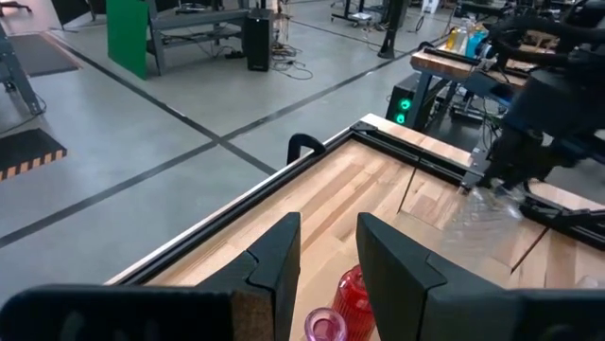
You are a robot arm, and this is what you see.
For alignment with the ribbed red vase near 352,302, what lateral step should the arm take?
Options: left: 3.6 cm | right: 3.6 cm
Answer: right: 3.6 cm
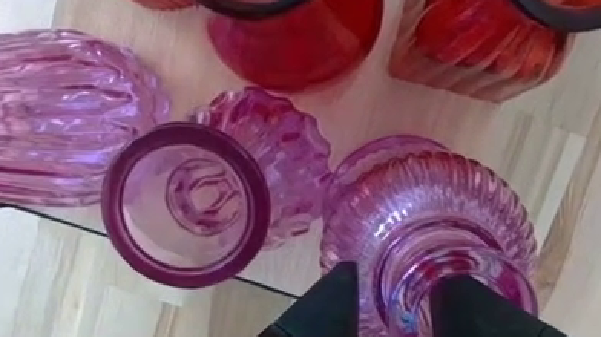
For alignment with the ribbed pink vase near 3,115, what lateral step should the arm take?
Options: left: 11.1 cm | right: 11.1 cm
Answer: left: 11.1 cm
